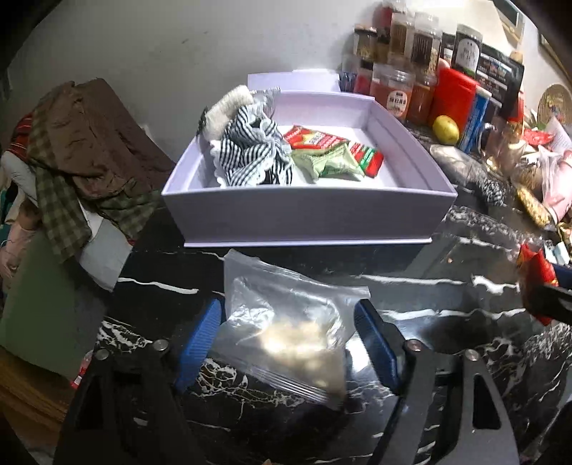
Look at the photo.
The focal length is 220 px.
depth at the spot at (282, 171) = 7.0 inches.
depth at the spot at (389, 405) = 3.9 inches.
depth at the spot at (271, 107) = 9.6 inches.
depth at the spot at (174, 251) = 6.8 inches.
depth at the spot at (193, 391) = 4.3 inches.
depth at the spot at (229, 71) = 18.4 inches.
